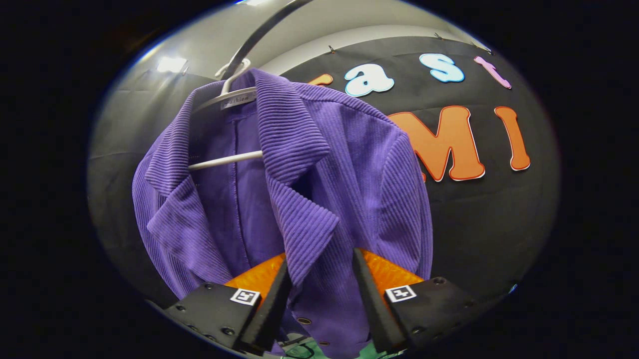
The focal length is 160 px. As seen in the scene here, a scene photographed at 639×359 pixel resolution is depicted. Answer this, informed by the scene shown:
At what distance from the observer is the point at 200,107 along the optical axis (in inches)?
6.01

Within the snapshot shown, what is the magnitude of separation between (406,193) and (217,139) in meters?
0.23

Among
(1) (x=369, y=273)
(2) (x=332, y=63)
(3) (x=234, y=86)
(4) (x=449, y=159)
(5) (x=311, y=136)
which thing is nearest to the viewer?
(1) (x=369, y=273)

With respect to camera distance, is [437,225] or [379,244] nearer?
[379,244]

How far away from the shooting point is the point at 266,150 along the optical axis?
0.10 meters

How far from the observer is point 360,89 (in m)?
0.62

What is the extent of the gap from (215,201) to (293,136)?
14.9cm

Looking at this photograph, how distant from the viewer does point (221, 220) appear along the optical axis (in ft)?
0.57

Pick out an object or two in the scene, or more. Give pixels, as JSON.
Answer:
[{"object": "jacket", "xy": [299, 189]}]

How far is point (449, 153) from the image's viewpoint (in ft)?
1.39

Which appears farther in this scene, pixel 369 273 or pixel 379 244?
pixel 379 244

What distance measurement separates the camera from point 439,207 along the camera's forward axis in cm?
45.1

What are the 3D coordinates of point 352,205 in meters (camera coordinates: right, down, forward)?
(0.025, 0.020, 0.123)

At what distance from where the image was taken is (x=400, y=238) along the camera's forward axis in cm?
12.1

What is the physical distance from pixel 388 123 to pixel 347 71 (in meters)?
0.82

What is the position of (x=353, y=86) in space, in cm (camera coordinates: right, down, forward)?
(15.9, -54.7, 64.4)

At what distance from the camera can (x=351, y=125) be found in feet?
0.45

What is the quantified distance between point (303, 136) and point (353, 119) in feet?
0.19
